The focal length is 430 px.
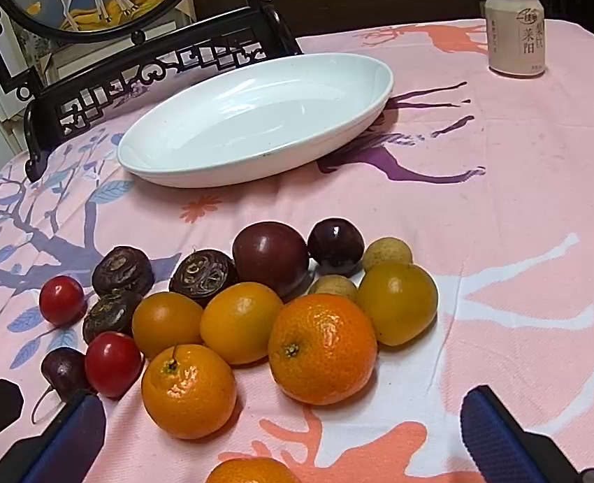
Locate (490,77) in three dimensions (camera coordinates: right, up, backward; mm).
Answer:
(199, 170, -387)

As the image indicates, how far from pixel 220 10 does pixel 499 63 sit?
1.01 metres

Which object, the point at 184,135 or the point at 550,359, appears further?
the point at 184,135

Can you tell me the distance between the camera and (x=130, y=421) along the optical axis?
18.1 cm

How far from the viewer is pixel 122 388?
0.19 metres

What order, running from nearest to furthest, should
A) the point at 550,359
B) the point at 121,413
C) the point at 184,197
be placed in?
the point at 550,359 < the point at 121,413 < the point at 184,197

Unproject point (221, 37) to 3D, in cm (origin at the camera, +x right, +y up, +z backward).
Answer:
(-9.8, 27.2, -52.0)

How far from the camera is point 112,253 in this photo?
261mm

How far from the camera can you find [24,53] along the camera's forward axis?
4.127 feet

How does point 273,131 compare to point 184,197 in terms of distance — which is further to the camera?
point 273,131

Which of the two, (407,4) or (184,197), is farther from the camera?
(407,4)

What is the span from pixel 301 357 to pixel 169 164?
26.8cm

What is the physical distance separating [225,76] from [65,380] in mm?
385

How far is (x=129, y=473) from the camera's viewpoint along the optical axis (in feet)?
0.52

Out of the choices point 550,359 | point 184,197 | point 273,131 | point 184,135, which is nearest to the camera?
point 550,359

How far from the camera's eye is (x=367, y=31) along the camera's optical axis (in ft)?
1.96

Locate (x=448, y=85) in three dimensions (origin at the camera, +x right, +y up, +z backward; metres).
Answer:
(0.150, 0.155, -0.387)

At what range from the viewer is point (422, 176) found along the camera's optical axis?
0.28 m

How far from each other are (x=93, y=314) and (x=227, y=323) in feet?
0.28

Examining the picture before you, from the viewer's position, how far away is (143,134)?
40.2 centimetres

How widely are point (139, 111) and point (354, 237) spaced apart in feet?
1.46

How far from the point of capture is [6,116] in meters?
1.23

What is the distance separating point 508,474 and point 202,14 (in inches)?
53.42
